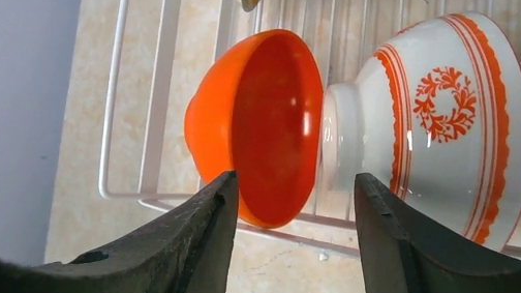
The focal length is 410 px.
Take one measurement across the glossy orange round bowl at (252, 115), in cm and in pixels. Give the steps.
True size: about 9.7 cm
Edge pixels: (243, 219), (260, 33)
Apparent size = sqrt((260 - 243)^2 + (219 - 33)^2) = 187 px
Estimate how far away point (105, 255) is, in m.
0.080
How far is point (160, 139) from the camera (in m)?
0.295
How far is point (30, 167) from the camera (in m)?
0.655
